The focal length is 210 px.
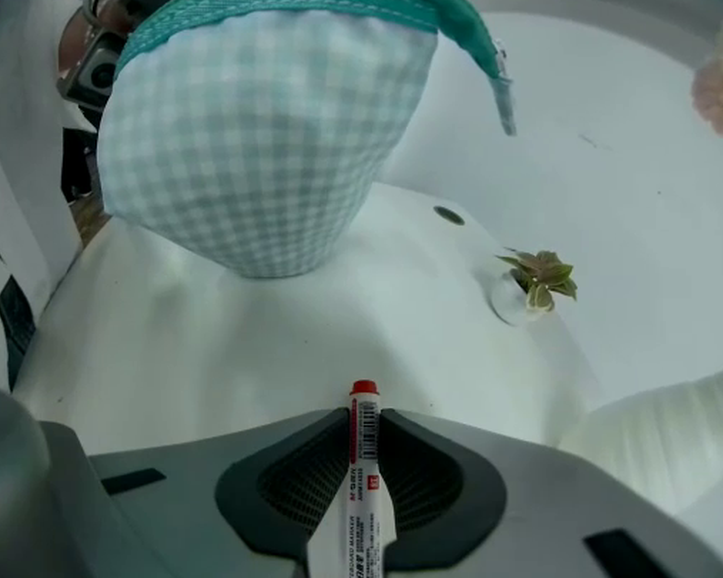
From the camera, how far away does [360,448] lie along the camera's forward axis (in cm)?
9.5

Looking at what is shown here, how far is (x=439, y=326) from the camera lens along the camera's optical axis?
17.9cm

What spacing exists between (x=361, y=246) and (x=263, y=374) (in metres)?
0.16

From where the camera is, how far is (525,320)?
186 mm

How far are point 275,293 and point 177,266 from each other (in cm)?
9.3

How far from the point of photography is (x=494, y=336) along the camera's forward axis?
189 mm

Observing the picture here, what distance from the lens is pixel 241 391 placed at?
0.341 feet

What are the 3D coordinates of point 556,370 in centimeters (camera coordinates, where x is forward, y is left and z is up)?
(17.8, -21.8, -8.7)

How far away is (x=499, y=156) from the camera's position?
428 millimetres

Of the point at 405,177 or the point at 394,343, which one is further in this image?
the point at 405,177

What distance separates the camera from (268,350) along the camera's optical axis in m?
0.13

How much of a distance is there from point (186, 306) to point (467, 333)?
0.23 metres

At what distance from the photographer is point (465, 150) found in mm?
503

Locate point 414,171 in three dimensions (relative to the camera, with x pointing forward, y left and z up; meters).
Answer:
(0.679, -0.177, 0.401)

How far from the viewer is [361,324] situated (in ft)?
0.52

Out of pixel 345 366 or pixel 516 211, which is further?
pixel 516 211

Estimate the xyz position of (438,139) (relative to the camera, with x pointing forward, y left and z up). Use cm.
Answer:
(56.7, -22.9, 45.9)

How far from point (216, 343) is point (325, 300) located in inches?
3.27

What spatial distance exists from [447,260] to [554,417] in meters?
0.21

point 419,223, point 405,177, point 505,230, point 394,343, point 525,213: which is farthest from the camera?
point 405,177

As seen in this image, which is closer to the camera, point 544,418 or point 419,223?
point 544,418

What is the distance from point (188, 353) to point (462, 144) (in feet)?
2.31

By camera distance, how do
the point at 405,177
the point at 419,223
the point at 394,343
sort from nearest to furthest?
1. the point at 394,343
2. the point at 419,223
3. the point at 405,177
